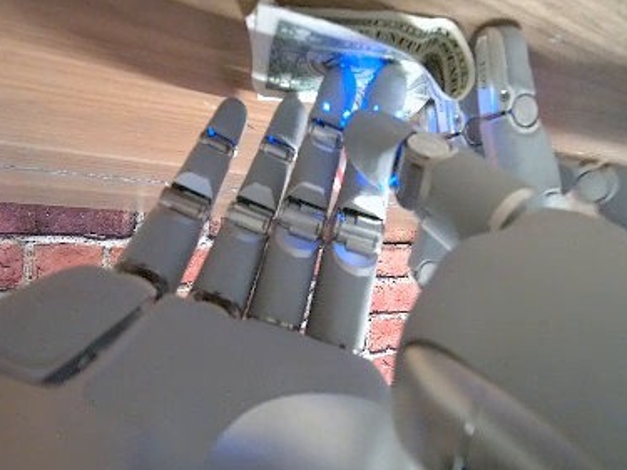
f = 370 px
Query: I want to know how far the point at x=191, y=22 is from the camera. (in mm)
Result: 115
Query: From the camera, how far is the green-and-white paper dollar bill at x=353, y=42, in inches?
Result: 4.2
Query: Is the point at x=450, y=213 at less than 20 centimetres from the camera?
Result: yes
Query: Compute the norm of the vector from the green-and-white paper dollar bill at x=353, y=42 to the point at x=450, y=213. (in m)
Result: 0.057
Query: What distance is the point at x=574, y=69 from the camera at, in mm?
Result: 130
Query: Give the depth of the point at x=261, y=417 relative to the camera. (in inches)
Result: 2.4
